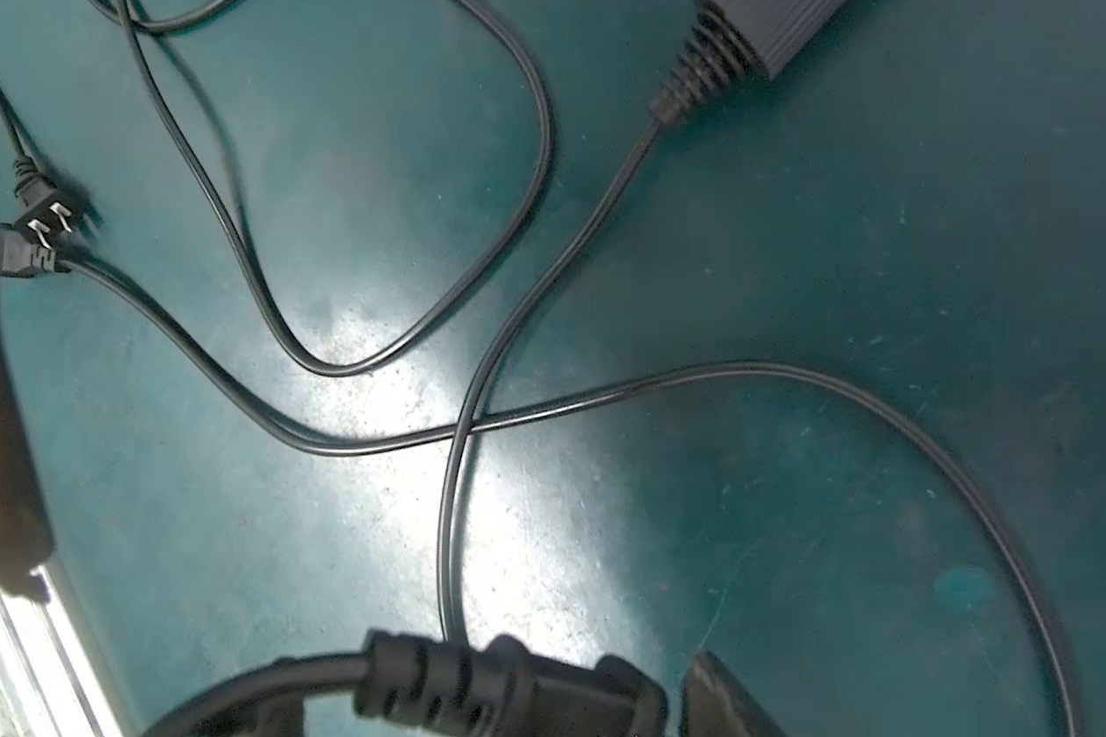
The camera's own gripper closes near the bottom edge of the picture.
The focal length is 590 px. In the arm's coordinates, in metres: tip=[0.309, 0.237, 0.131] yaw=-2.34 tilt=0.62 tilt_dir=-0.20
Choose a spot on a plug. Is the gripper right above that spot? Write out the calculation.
Plug: pixel (553, 728)
Going straight down, the gripper lands at: (487, 692)
Offset right in the picture ≈ 0.012 m
Offset up in the picture ≈ -0.002 m
Picture right, in the arm's axes = (cos(yaw), sin(yaw)) = (cos(-2.34), sin(-2.34)) = (-0.696, -0.718)
Picture up, in the arm's axes = (-sin(yaw), cos(yaw)) = (0.718, -0.696)
Move = offset right × picture right + offset up × picture up = 0.012 × (-0.696, -0.718) + (-0.002) × (0.718, -0.696) = (-0.010, -0.007) m
Goal = tip + move = (0.309, 0.237) + (-0.010, -0.007) = (0.299, 0.230) m
Length of the move = √((-0.010)² + (-0.007)²) = 0.012 m
Lined up (within 0.02 m)? 0.012 < 0.02, so yes
